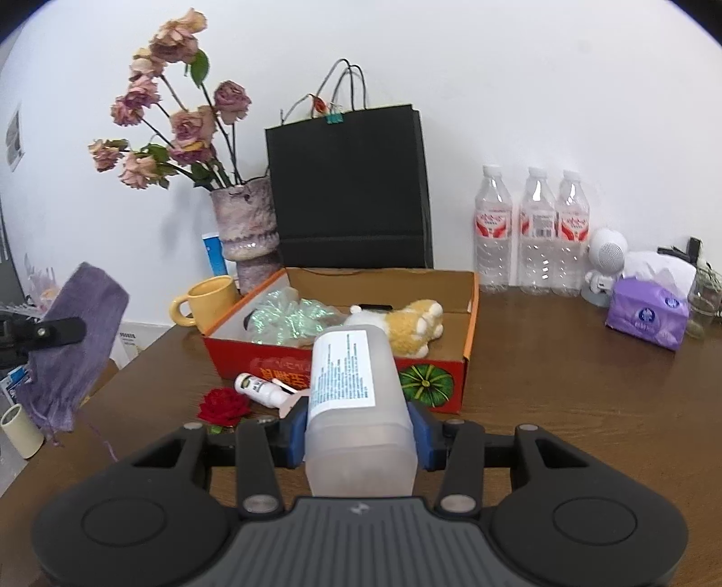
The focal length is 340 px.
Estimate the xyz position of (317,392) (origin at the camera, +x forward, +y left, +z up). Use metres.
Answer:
(0.124, 0.016, -0.025)

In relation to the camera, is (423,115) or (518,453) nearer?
(518,453)

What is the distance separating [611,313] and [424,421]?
18.90 inches

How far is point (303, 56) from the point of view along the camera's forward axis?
1.613 feet

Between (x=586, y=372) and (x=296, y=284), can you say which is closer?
(x=586, y=372)

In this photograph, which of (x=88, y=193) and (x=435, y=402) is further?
(x=88, y=193)

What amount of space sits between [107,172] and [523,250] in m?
1.190

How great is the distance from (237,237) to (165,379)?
29.5 cm

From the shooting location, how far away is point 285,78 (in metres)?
0.526

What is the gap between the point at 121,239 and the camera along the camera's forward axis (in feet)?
2.928

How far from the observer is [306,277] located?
0.585 metres

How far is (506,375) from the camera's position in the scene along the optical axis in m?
0.382

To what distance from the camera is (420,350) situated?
1.348ft

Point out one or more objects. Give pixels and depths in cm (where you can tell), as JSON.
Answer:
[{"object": "frosted plastic bottle", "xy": [357, 407], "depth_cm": 11.3}, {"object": "crumpled iridescent bag", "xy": [289, 319], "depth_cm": 47.0}, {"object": "small white bottle", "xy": [262, 389], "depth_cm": 37.3}, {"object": "open red cardboard box", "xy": [462, 360]}, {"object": "plush toy", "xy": [406, 323], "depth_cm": 40.5}]

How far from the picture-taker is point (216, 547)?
42 millimetres

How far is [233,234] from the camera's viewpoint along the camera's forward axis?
59.1cm

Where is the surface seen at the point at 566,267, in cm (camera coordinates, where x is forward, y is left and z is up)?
(51.7, -36.9, 10.4)

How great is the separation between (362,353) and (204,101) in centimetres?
77.8
